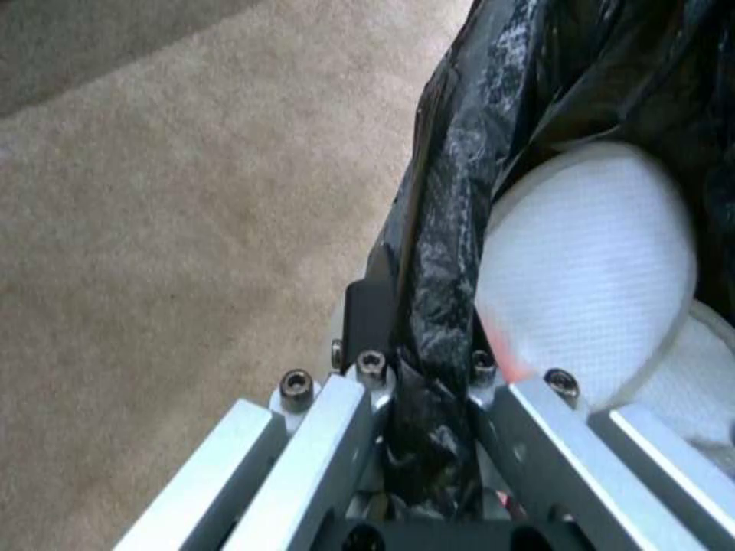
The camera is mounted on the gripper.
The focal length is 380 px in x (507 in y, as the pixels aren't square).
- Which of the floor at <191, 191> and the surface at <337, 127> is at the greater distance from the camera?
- The surface at <337, 127>
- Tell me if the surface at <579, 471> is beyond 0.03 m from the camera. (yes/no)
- Yes
